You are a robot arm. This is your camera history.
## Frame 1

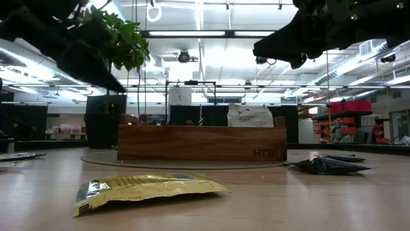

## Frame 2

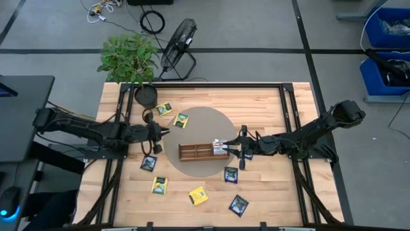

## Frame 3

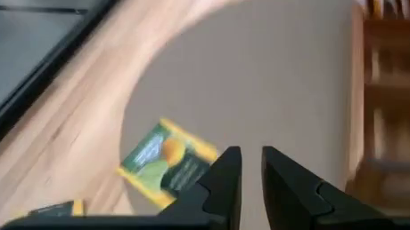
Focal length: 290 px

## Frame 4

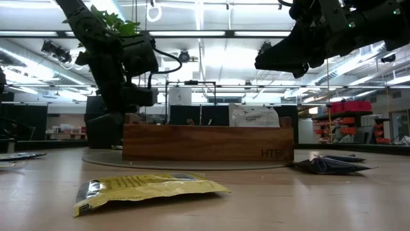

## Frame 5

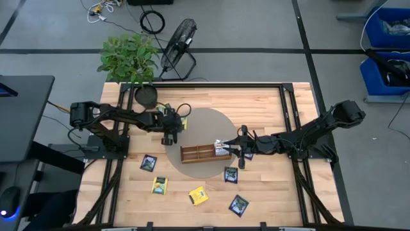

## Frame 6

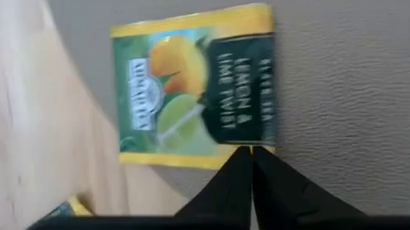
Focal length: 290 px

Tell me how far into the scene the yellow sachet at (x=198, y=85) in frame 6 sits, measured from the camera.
Measured from the camera, the yellow sachet at (x=198, y=85) in frame 6 is 4.4 inches away.
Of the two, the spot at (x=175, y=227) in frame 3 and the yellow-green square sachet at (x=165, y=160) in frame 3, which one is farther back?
Between the yellow-green square sachet at (x=165, y=160) in frame 3 and the spot at (x=175, y=227) in frame 3, the one that lies farther from the camera is the yellow-green square sachet at (x=165, y=160) in frame 3.
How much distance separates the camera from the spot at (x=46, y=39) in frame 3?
In camera coordinates, the spot at (x=46, y=39) in frame 3 has a depth of 80.8 inches.
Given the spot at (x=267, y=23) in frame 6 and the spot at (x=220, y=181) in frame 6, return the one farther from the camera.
Comparing the spot at (x=267, y=23) in frame 6 with the spot at (x=220, y=181) in frame 6, the object at greater depth is the spot at (x=267, y=23) in frame 6.
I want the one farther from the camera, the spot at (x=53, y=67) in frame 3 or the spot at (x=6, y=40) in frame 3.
Comparing the spot at (x=53, y=67) in frame 3 with the spot at (x=6, y=40) in frame 3, the object at greater depth is the spot at (x=6, y=40) in frame 3.
